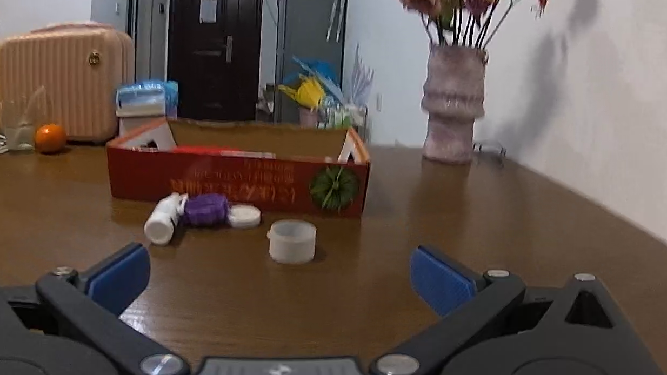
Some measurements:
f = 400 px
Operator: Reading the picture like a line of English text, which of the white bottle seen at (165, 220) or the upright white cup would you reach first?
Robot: the white bottle
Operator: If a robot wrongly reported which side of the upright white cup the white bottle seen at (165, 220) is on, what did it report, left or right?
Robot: right
